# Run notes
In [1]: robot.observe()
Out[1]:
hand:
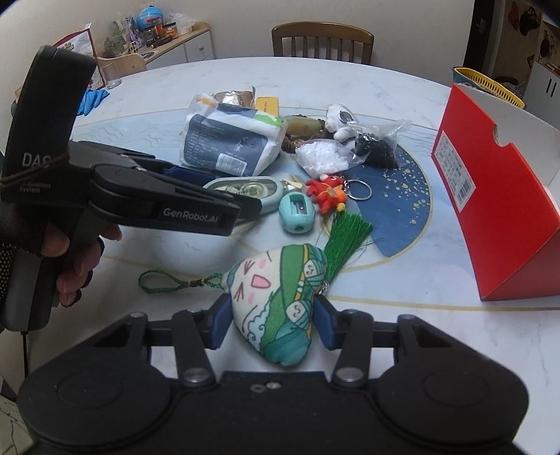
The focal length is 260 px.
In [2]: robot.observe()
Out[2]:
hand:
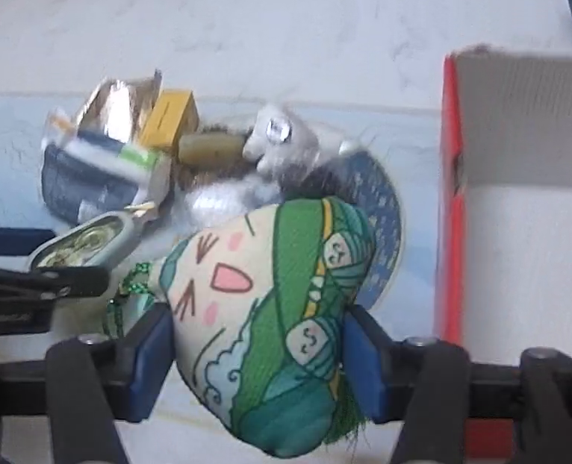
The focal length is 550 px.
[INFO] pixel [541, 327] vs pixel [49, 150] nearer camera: pixel [541, 327]
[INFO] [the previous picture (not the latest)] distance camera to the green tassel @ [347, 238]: 0.213 m
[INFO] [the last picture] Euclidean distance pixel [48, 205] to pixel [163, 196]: 0.099 m
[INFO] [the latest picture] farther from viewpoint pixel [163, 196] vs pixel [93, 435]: pixel [163, 196]
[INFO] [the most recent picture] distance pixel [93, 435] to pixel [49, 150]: 0.382 m
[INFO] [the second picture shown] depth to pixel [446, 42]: 0.523 m
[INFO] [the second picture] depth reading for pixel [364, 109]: 0.471 m
